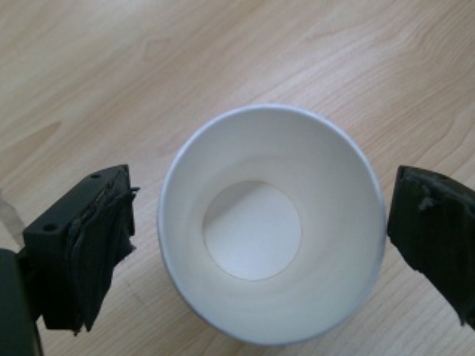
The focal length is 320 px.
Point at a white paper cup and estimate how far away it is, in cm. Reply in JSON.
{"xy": [273, 211], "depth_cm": 17.6}
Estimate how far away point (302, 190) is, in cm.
14.7
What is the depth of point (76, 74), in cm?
19.7
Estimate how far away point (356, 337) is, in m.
0.16
